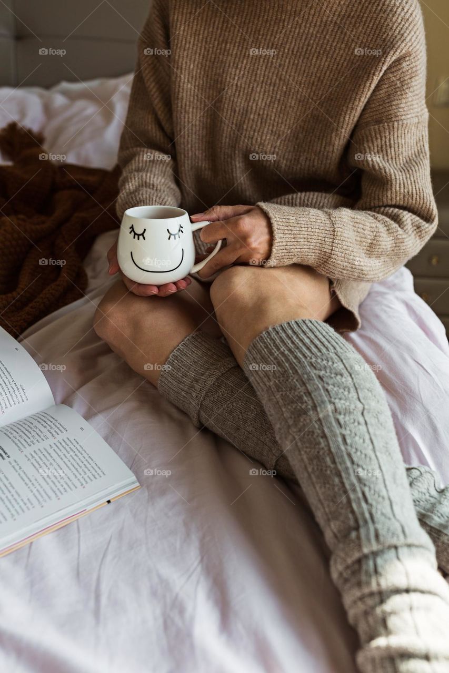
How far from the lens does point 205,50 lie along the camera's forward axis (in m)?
0.96

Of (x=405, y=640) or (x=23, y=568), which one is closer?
(x=405, y=640)

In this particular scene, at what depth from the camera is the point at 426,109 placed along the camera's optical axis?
0.93 m

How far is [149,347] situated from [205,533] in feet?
0.98

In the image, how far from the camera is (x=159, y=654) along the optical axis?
504 millimetres

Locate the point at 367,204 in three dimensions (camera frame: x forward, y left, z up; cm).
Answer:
(90, -23, 21)

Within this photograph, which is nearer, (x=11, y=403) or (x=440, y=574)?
(x=440, y=574)

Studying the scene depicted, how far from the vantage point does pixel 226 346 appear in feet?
2.74

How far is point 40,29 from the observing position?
1.77 m

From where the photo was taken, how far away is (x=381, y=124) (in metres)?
0.88

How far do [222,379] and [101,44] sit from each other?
1.47 meters

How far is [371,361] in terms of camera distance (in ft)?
2.88

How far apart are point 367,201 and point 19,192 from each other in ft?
2.67

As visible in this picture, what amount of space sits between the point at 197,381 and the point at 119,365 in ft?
0.60

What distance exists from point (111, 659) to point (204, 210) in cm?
79

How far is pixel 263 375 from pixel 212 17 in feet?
2.13

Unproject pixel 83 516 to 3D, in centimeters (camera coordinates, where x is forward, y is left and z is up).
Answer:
(63, 16, -20)

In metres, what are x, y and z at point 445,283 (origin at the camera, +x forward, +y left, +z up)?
(1.49, -0.57, 0.14)

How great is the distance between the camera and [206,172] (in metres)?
1.05

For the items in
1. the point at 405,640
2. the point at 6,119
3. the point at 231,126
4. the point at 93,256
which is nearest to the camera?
the point at 405,640

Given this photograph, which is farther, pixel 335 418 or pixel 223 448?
pixel 223 448

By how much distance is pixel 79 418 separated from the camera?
0.76 meters

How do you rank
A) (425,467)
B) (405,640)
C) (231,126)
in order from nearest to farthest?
(405,640)
(425,467)
(231,126)
